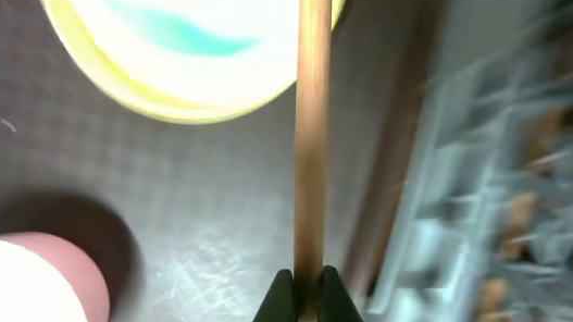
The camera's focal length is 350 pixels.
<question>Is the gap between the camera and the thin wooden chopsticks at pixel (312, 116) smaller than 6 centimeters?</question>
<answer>No</answer>
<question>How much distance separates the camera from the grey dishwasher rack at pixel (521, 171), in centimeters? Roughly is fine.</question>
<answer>Approximately 22 centimeters</answer>
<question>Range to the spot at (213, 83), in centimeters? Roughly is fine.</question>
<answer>Approximately 23 centimeters</answer>
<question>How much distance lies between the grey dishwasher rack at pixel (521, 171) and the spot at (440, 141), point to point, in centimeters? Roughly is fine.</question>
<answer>Approximately 8 centimeters</answer>
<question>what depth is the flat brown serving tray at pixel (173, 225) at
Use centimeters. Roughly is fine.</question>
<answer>Approximately 25 centimeters</answer>
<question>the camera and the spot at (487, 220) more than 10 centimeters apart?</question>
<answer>Yes</answer>
